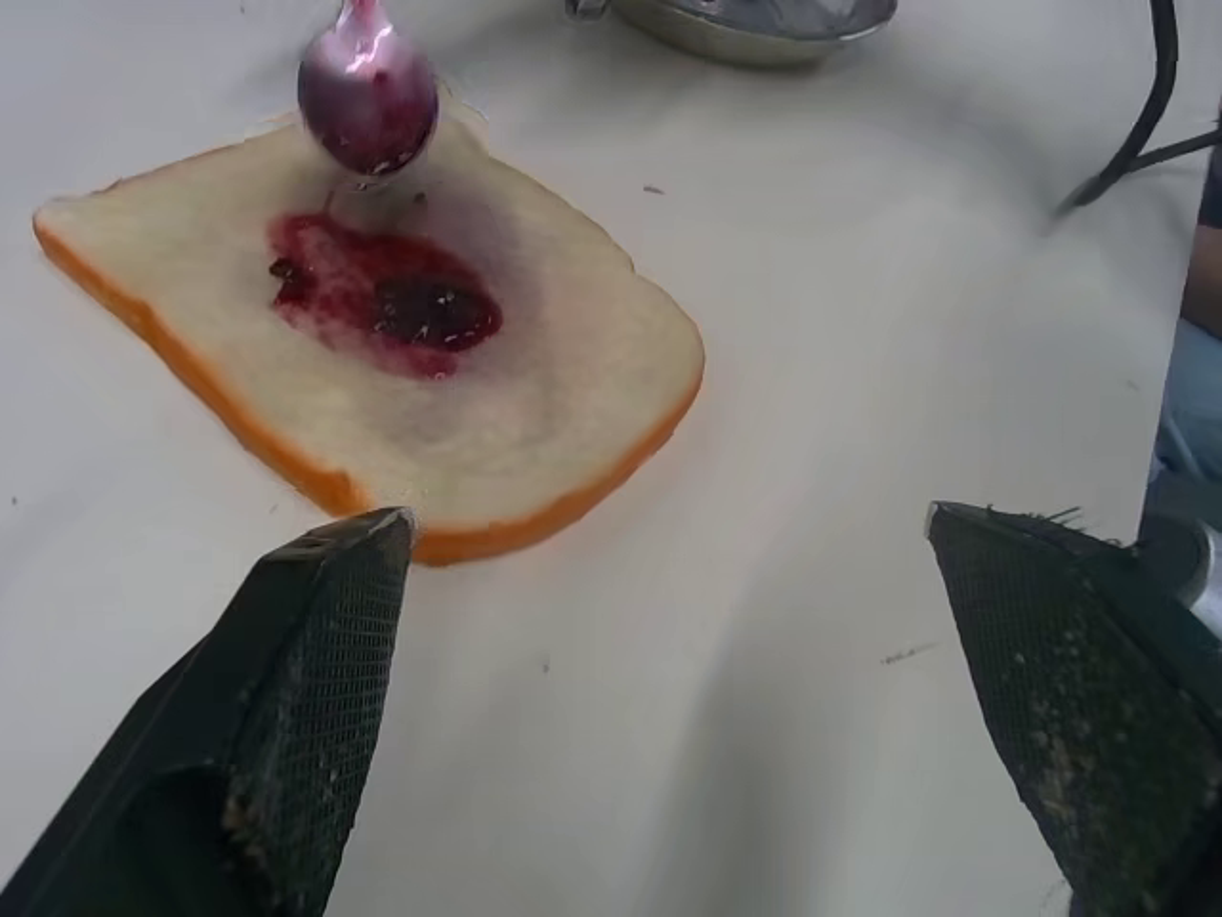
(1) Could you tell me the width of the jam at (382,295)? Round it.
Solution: Roughly 5 cm.
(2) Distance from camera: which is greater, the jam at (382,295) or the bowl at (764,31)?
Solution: The bowl.
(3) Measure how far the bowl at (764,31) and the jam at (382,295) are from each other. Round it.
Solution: Roughly 19 cm.
